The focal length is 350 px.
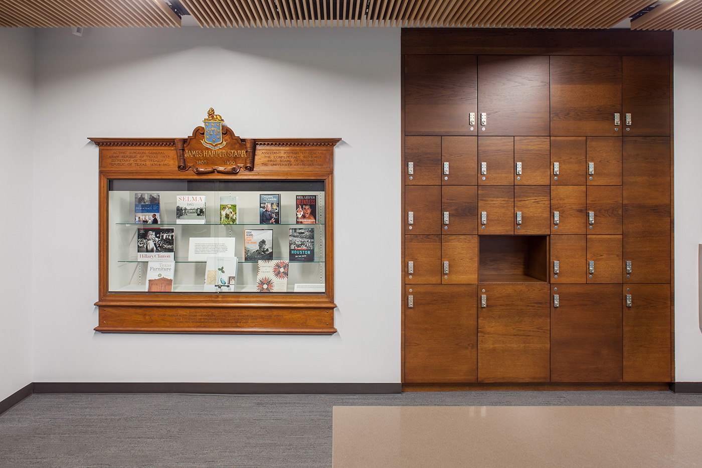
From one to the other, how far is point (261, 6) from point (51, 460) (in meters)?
3.84

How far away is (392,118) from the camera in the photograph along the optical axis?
348 centimetres

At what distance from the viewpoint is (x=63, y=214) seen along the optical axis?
347 cm

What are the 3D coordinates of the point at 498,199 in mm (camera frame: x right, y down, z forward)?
(1455, -337, 3494)

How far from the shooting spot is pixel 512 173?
3.49 m

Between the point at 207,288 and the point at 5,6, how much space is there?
2.79m

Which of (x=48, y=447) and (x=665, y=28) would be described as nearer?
(x=48, y=447)

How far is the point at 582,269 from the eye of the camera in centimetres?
352

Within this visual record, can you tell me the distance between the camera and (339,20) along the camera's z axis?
3.21 m

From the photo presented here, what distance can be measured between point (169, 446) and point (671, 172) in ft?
16.9

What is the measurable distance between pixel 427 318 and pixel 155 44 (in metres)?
3.79

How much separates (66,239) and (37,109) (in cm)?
129

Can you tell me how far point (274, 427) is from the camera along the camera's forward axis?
9.58 ft

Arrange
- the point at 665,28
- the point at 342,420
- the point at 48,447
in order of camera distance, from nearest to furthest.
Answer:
the point at 342,420 < the point at 48,447 < the point at 665,28

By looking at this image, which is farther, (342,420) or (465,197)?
(465,197)

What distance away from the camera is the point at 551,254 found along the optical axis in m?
3.51

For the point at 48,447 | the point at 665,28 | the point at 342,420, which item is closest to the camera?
the point at 342,420

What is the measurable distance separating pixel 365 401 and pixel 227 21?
3705mm

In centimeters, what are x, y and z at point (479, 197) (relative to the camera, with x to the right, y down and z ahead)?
(127, -36, 350)

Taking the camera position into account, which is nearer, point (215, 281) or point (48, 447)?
point (48, 447)

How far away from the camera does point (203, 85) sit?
3469 mm

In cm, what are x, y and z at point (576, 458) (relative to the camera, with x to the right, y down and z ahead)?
(57, 57, 89)

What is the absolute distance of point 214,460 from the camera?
2.53 meters
